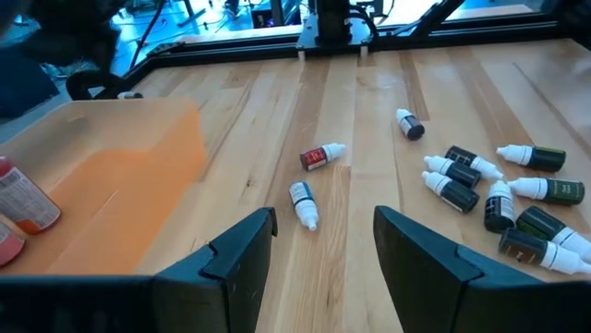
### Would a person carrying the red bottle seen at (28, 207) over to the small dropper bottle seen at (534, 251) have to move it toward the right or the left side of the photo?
right

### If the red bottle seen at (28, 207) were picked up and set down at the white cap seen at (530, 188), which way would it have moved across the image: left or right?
right

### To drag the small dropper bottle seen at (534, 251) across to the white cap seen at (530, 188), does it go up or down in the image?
up

